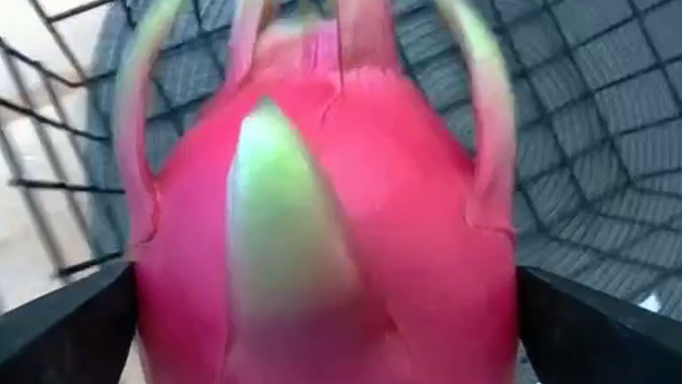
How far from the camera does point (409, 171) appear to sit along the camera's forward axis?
0.273 ft

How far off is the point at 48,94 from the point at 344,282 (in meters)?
0.19

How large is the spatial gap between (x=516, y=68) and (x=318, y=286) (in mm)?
227

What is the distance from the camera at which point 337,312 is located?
0.255 feet

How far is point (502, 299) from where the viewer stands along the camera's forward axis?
92mm

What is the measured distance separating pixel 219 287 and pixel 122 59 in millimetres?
176

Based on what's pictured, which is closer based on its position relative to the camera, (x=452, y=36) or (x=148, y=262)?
(x=148, y=262)

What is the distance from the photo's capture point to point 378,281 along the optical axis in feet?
0.26

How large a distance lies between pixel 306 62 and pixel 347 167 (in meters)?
0.02

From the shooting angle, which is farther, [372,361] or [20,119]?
[20,119]

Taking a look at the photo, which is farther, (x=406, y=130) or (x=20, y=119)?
(x=20, y=119)

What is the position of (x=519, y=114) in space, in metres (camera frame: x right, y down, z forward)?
(0.090, -0.039, 0.267)

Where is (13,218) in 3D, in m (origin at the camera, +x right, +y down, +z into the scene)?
(-0.143, 0.011, 0.203)

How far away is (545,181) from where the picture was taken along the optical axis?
10.50 inches

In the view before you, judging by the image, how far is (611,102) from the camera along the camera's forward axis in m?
0.28

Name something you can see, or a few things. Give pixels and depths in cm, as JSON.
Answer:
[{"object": "pink dragon fruit", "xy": [318, 213], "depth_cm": 7.5}]

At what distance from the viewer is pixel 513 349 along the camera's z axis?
0.10m

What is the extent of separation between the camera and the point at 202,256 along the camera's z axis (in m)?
0.08
